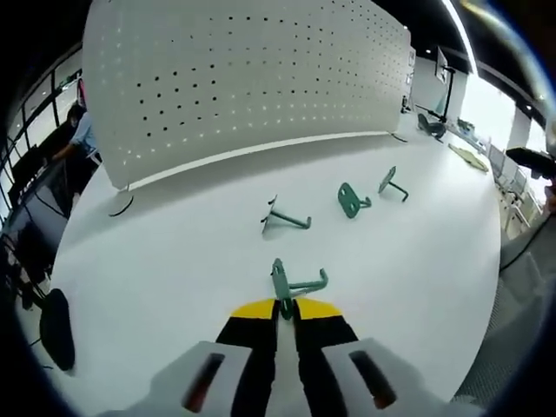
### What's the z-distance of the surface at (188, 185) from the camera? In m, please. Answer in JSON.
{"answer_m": 0.226}

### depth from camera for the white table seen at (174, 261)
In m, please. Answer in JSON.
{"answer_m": 0.142}

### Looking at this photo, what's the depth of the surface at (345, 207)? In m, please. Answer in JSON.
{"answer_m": 0.194}

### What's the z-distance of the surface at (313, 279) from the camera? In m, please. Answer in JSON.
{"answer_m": 0.138}

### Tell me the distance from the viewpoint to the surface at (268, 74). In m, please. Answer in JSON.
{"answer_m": 0.219}

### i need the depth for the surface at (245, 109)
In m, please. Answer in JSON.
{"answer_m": 0.244}

